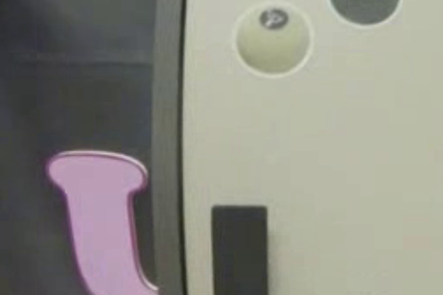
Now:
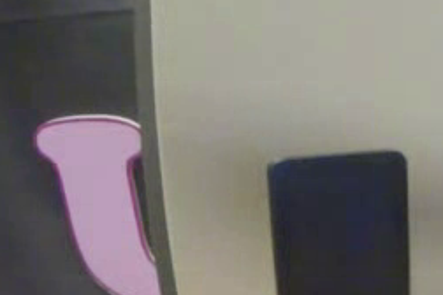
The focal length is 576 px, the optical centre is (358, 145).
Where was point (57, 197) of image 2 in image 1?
[63, 220]
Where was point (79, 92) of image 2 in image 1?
[90, 130]
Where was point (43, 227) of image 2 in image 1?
[47, 245]
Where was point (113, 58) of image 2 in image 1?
[122, 105]
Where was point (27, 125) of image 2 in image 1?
[40, 154]
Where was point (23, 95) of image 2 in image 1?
[39, 128]
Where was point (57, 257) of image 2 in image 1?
[58, 272]
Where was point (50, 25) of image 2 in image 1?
[67, 69]
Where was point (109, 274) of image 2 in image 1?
[105, 292]
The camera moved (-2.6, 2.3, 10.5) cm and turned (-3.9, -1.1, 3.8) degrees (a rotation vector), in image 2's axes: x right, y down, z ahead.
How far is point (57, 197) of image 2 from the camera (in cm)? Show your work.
Match in image 1: (63, 220)
Lens distortion: too large to triangulate
Depth by eye: about 59.9 cm
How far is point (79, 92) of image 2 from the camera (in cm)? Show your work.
Match in image 1: (90, 130)
Lens distortion: too large to triangulate
Depth by eye: about 59.4 cm
